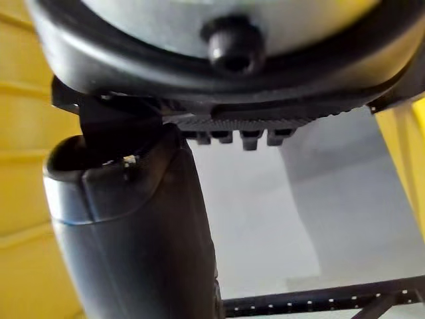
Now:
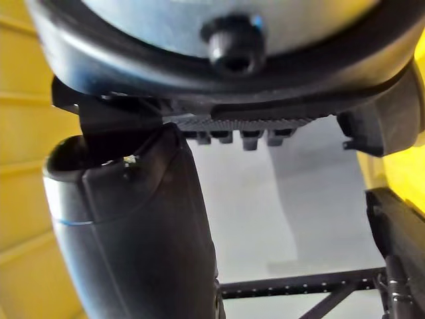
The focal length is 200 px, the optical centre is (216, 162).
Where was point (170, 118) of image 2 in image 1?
on the gripper
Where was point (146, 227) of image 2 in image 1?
on the gripper
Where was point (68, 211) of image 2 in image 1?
moved
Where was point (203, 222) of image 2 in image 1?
on the gripper
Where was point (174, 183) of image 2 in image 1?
on the gripper
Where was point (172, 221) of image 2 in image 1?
on the gripper
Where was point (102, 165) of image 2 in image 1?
on the gripper
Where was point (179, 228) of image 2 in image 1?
on the gripper
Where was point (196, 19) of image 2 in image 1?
moved
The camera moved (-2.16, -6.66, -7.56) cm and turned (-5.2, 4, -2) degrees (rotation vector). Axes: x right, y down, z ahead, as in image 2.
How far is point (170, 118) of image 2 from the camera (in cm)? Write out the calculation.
Match in image 1: it moves with the camera, so can't triangulate
Estimated depth ≈ 7.2 cm
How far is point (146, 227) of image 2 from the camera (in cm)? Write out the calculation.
Match in image 1: it moves with the camera, so can't triangulate
Estimated depth ≈ 5.6 cm
